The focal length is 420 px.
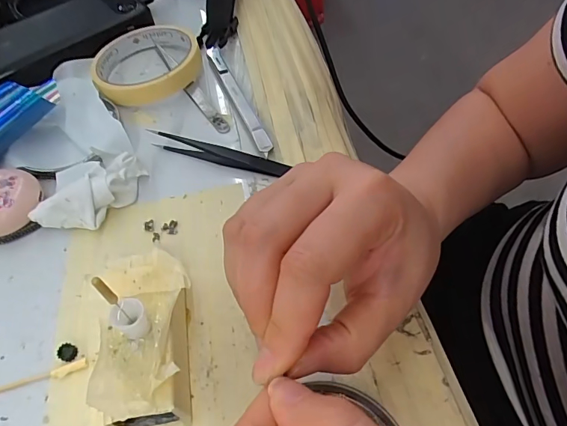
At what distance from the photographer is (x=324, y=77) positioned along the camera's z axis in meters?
0.35

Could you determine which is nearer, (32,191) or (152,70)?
(32,191)

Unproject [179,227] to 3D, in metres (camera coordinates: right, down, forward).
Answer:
(-0.066, 0.009, 0.265)

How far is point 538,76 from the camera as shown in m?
0.28

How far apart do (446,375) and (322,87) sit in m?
0.23

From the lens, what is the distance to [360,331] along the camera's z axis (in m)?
0.16

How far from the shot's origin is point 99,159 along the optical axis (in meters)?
0.30

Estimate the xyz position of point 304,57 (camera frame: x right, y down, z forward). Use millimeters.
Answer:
(18, -129, 351)

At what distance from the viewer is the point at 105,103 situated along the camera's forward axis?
1.073 ft

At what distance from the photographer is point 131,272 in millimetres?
210

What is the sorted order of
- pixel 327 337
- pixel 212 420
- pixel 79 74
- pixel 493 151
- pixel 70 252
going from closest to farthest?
pixel 327 337 → pixel 212 420 → pixel 70 252 → pixel 493 151 → pixel 79 74

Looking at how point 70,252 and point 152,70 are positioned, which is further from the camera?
point 152,70

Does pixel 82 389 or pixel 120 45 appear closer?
pixel 82 389

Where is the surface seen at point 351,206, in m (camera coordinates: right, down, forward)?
(0.024, -0.002, 0.149)

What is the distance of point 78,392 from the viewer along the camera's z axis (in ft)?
0.69

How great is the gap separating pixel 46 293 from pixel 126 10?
0.26m

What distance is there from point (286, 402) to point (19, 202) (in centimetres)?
21.7

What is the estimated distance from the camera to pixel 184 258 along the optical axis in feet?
0.83

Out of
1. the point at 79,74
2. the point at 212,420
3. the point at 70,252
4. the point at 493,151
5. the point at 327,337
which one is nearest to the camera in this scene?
the point at 327,337

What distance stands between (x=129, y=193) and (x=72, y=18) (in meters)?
0.21

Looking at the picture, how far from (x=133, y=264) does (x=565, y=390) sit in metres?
0.27

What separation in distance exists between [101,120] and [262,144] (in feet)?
0.41

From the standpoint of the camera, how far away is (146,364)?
0.602ft
